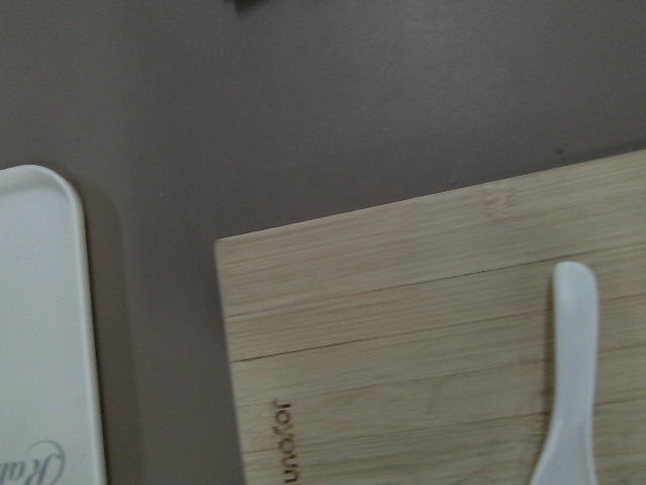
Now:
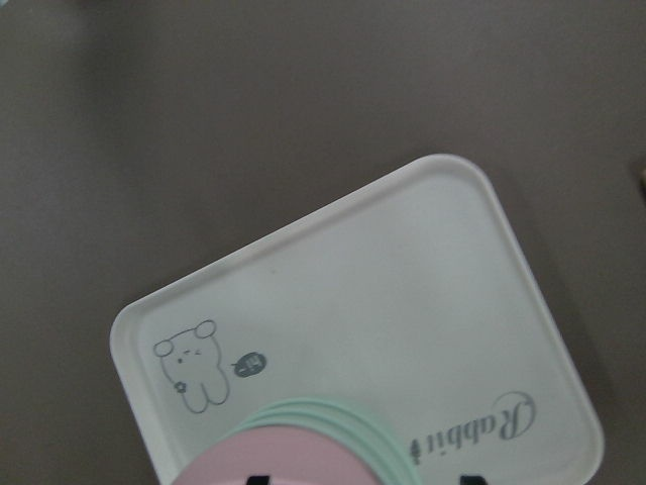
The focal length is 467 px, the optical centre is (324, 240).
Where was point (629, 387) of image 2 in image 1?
[158, 463]
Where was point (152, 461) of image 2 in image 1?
out of view
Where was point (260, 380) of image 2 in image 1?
out of view
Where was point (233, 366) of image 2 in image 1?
out of view
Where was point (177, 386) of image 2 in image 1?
out of view
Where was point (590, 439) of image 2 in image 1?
out of view
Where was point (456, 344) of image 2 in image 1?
[12, 372]
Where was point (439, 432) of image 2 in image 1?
out of view
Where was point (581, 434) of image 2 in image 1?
out of view
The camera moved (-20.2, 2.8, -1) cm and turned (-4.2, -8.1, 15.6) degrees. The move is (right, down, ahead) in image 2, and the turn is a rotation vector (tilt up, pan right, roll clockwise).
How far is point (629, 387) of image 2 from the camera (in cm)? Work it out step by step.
In image 1: (158, 463)
Lens distortion: small
With the camera's turn undone = (158, 463) rotated by (4.2, 8.1, -15.6) degrees = (289, 442)
Parallax in x = 289 - 629 = -340 px
Pixels from centre = 289 - 324 = -35 px
Depth = (focal length · move right - pixels from centre · move ahead) / parallax = (467 · (-20.2) - (-35) · (-1)) / (-340) = (-9433.4 - 35) / (-340) = -9468.4 / (-340) = 27.8 cm
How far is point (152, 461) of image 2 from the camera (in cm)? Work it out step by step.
In image 1: out of view, so can't triangulate
Depth by eye ≈ 37.5 cm
